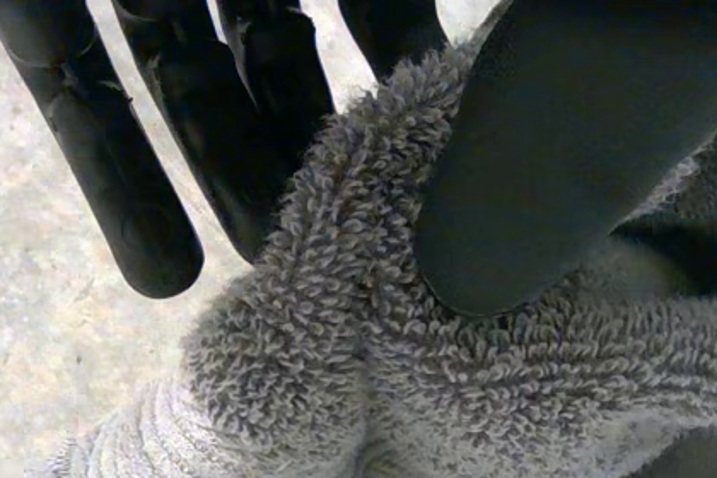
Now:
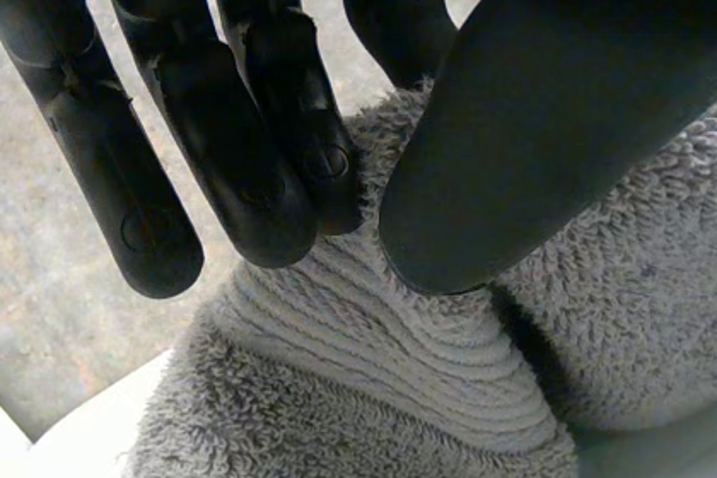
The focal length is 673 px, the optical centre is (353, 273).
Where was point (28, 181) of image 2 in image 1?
out of view
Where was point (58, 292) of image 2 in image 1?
out of view
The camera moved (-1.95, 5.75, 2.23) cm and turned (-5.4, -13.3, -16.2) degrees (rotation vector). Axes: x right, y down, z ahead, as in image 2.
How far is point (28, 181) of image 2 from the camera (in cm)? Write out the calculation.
Match in image 1: out of view, so can't triangulate
Estimated depth ~ 67.3 cm
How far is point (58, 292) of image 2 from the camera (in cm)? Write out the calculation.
Match in image 1: out of view, so can't triangulate
Estimated depth ~ 70.3 cm
